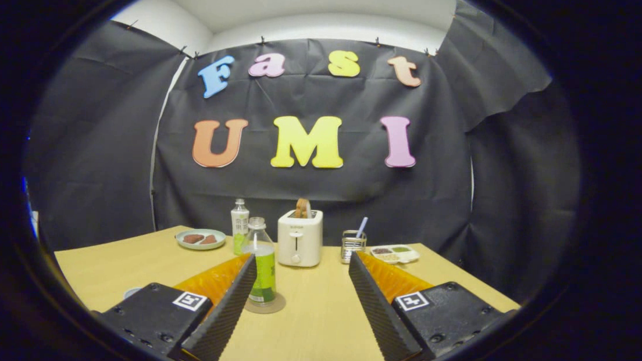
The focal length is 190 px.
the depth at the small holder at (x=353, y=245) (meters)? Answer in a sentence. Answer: Along the camera's viewing axis, the small holder at (x=353, y=245) is 0.554 m out.
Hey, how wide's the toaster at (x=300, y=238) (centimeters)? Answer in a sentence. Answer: The toaster at (x=300, y=238) is approximately 13.1 cm in width.
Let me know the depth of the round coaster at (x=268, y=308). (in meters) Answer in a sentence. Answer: In camera coordinates, the round coaster at (x=268, y=308) has a depth of 0.280 m.
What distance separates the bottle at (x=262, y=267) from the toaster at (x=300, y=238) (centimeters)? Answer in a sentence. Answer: From the bottle at (x=262, y=267) to the toaster at (x=300, y=238) it is 24.0 cm.
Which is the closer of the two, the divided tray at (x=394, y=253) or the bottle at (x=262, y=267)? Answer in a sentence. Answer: Comparing the divided tray at (x=394, y=253) and the bottle at (x=262, y=267), the smaller distance from the camera belongs to the bottle.
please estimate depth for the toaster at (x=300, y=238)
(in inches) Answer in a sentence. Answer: The z-distance from the camera to the toaster at (x=300, y=238) is 20.3 in.
